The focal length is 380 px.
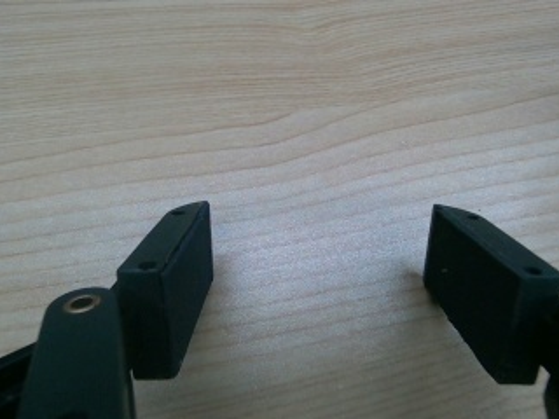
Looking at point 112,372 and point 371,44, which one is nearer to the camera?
point 112,372

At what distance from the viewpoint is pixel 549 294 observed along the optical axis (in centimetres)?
6.3

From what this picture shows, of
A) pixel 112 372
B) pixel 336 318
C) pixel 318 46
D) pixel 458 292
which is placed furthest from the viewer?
pixel 318 46

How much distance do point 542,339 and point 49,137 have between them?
0.153 m

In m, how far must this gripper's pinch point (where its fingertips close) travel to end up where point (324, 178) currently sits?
0.023

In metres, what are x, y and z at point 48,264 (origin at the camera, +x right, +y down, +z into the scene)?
(-0.068, 0.016, 0.112)

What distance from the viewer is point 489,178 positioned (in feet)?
0.416

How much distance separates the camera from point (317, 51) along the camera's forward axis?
0.516ft

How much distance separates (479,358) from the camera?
7.3 cm

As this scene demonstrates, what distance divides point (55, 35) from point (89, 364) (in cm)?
16.2

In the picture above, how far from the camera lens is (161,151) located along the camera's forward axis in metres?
0.132

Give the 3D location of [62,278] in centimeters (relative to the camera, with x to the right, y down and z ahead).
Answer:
(-6.3, 2.0, 11.0)

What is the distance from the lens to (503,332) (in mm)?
66

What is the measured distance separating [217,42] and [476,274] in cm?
13.6

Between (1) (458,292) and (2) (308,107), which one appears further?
(2) (308,107)

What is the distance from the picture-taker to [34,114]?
14.1cm

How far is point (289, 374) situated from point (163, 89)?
11.2 centimetres

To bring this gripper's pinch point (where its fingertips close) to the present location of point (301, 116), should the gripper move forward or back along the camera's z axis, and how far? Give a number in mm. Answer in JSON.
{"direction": "forward", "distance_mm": 27}

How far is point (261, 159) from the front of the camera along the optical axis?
5.14 inches

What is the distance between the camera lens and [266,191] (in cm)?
12.5

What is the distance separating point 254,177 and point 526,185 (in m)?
0.091

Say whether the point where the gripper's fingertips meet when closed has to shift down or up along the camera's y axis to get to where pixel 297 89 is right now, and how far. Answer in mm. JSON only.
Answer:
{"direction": "up", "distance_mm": 54}

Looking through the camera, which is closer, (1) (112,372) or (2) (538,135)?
(1) (112,372)

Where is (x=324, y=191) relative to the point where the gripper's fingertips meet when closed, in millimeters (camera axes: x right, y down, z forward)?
(4, -14, 11)

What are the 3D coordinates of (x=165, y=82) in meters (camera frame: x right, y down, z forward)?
(-0.045, -0.049, 0.148)

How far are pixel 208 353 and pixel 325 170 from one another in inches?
2.68

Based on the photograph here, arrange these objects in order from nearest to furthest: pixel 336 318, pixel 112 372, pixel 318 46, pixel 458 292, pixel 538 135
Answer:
pixel 112 372, pixel 458 292, pixel 336 318, pixel 538 135, pixel 318 46
